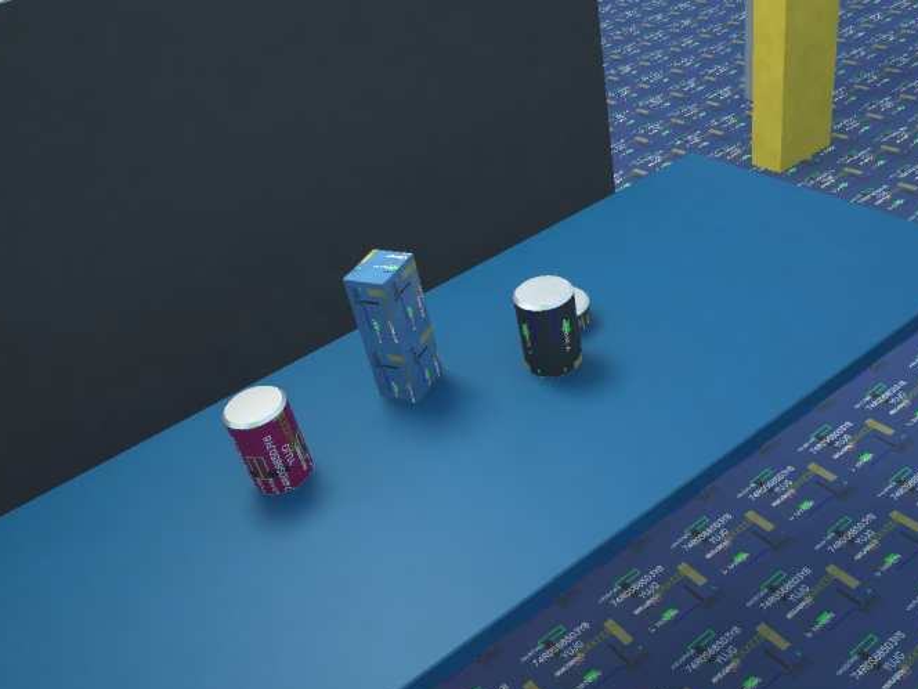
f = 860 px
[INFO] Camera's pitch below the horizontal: 35 degrees
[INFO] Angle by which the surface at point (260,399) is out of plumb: 90 degrees
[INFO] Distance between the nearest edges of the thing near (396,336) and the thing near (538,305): 110 mm
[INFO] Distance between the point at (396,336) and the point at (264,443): 199 mm
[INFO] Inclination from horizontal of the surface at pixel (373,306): 90 degrees
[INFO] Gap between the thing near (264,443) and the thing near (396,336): 127 mm
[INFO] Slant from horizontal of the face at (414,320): 90 degrees
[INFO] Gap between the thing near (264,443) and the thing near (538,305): 291 mm
